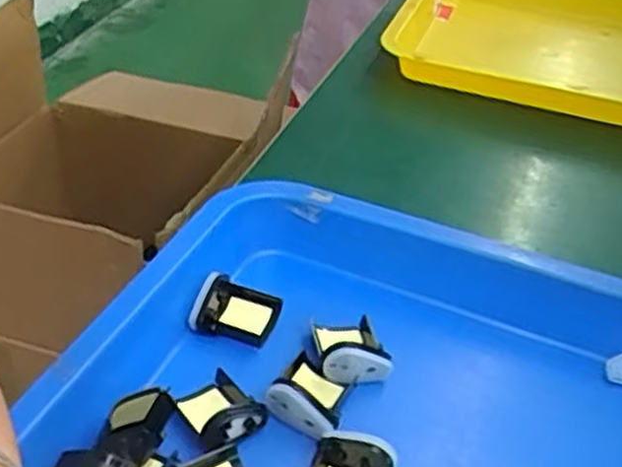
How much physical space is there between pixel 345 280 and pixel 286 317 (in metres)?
0.051

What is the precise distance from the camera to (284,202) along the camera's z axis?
1.550 ft

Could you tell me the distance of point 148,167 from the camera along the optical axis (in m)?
1.265

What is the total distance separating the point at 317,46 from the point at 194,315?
3.984 ft

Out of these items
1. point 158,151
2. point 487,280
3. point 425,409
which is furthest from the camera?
point 158,151

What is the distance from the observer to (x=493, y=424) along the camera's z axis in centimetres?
39.6

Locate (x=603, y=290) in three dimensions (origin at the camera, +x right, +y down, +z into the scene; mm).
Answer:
(153, 30, 428)

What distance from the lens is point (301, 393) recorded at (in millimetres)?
367

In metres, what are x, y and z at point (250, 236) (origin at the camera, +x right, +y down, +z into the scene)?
(-0.036, 0.002, 0.467)

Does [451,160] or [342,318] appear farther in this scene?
[451,160]

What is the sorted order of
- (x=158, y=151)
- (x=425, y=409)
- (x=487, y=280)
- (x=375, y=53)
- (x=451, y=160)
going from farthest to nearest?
1. (x=158, y=151)
2. (x=375, y=53)
3. (x=451, y=160)
4. (x=487, y=280)
5. (x=425, y=409)

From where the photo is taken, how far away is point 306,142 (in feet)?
1.989

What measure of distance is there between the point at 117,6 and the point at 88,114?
4.593 feet

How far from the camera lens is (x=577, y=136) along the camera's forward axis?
2.171 ft

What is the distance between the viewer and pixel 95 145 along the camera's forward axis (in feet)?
4.192

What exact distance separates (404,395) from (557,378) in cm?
8.3

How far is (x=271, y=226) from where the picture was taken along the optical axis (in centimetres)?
47.3

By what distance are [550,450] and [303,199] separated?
19.2cm

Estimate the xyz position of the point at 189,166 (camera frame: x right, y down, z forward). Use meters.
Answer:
(-0.194, -0.108, 1.240)

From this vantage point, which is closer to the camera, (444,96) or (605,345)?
(605,345)

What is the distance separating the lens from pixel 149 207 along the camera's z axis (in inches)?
50.55

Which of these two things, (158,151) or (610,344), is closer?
(610,344)

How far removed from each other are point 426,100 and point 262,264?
0.920ft
